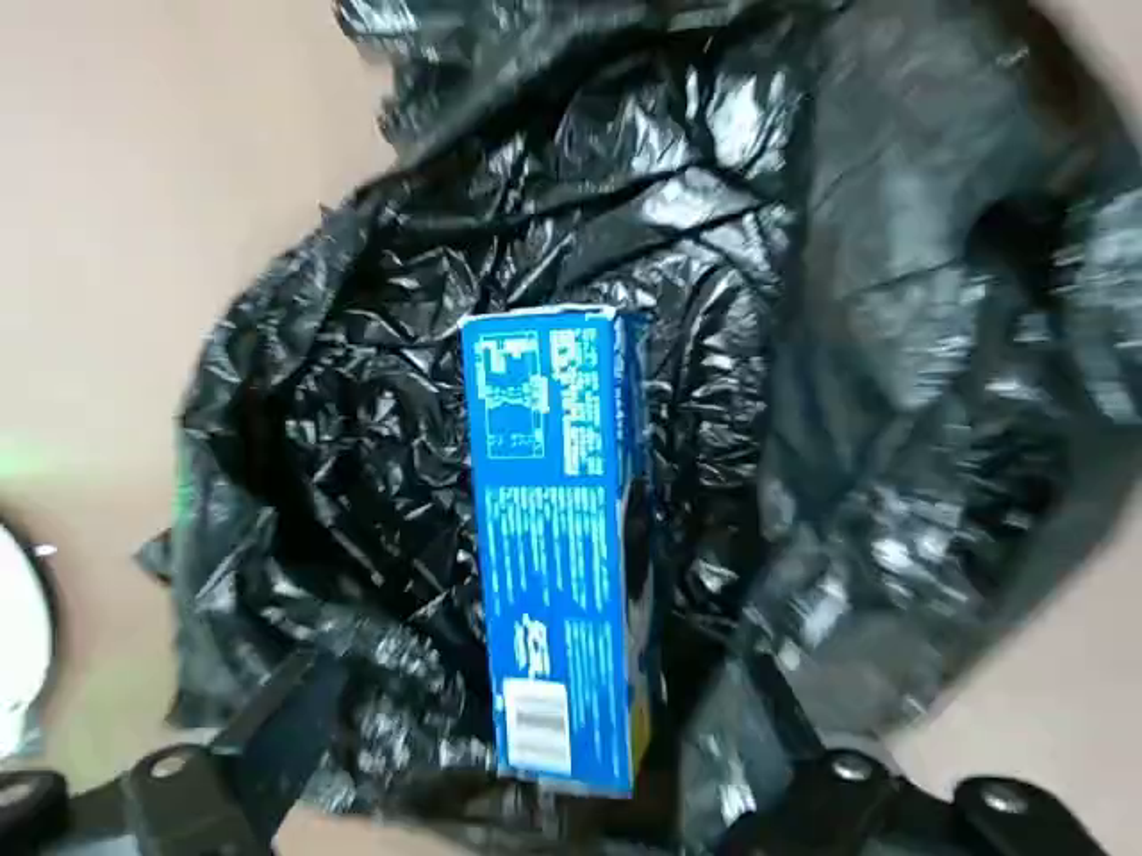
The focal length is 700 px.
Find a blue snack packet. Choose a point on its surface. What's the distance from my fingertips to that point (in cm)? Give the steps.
Where the fingertips would meet: at (537, 662), depth ≈ 15.6 cm
Blue snack packet: at (554, 534), depth ≈ 24.6 cm
Forward = object depth - fingertip depth = 24.6 - 15.6 = 9.0 cm
Right of the fingertips ≈ 0.1 cm
Down from the fingertips ≈ -1.7 cm
Distance = √(forward² + right² + down²) = √(9.0² + 0.1² + (-1.7)²) = 9.2 cm
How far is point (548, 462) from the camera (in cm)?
24.3
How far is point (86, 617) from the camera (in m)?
0.409
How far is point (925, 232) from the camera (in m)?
0.179
